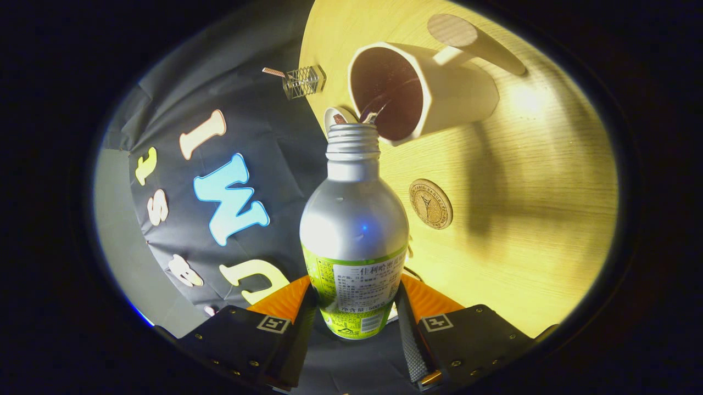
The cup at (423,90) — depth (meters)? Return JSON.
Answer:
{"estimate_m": 0.07}
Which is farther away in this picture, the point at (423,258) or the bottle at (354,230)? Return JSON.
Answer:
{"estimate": "point at (423,258)"}
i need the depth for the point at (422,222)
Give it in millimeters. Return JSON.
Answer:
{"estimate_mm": 342}
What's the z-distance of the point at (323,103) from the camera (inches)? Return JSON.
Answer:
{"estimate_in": 19}
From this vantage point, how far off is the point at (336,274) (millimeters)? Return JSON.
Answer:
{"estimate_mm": 86}
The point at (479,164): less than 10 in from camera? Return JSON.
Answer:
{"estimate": true}
